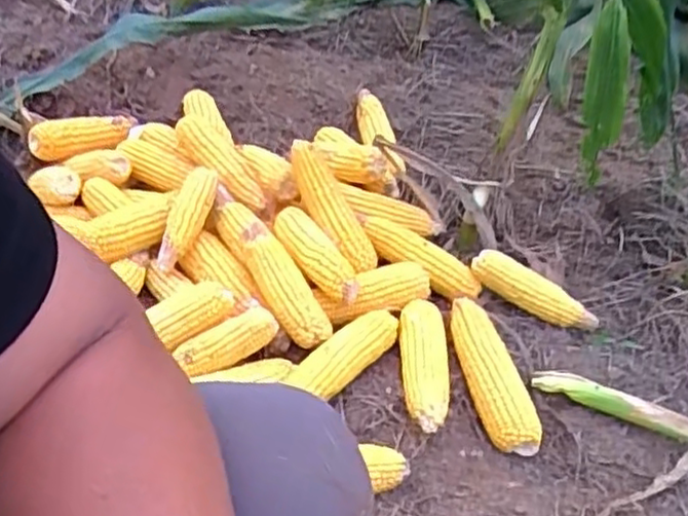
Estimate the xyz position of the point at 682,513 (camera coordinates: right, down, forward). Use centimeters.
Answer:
(37.1, 28.0, 79.2)

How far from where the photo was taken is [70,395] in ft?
0.906

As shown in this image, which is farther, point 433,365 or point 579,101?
point 579,101

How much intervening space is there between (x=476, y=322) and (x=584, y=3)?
2.725 feet

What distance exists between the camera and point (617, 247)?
1116 mm

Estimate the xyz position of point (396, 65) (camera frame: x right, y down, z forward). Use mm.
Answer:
(104, -378, 1419)

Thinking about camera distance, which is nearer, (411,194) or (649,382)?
(649,382)

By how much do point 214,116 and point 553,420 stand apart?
701 mm

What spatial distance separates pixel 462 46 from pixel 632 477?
103.9 centimetres

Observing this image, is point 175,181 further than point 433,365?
Yes

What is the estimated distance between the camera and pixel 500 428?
83.5cm

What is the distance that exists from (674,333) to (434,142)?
1.676ft

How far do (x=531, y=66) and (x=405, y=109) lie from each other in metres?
0.380

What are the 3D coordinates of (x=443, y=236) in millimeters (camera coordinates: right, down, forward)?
(148, -32, 1082)

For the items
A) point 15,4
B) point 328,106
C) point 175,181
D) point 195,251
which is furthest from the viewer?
point 15,4

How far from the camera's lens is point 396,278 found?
94.8 cm

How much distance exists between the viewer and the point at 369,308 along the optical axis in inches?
36.55

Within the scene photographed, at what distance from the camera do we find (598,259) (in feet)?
3.635

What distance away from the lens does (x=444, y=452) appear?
33.50 inches

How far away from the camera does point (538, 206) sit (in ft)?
3.762

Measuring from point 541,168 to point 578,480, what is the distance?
0.577 m

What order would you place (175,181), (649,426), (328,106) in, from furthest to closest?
(328,106)
(175,181)
(649,426)

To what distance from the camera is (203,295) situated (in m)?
0.896
